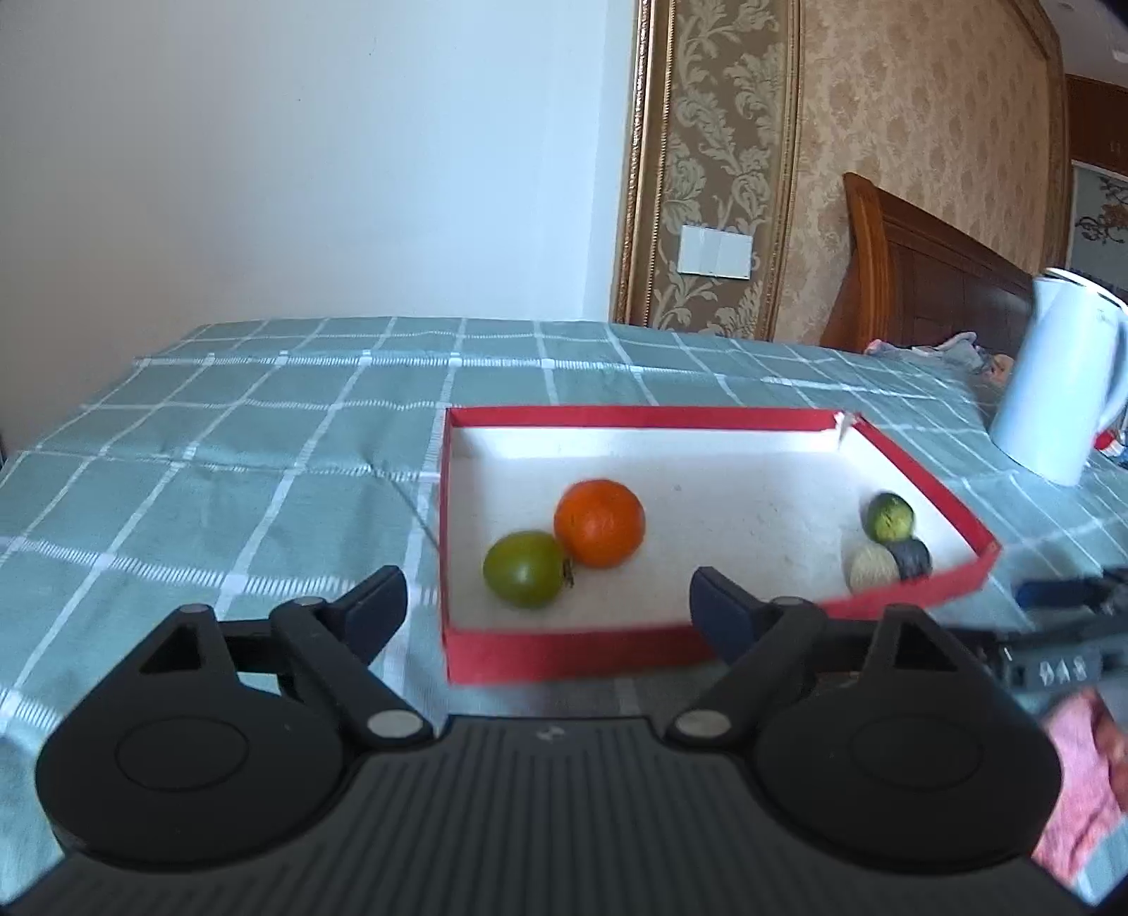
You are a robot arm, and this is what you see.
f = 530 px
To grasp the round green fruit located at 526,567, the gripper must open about 3.3cm.
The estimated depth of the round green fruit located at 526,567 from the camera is 20.6cm.
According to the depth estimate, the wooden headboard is 110.5cm from the camera.
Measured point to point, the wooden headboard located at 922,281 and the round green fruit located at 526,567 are 144.4cm apart.
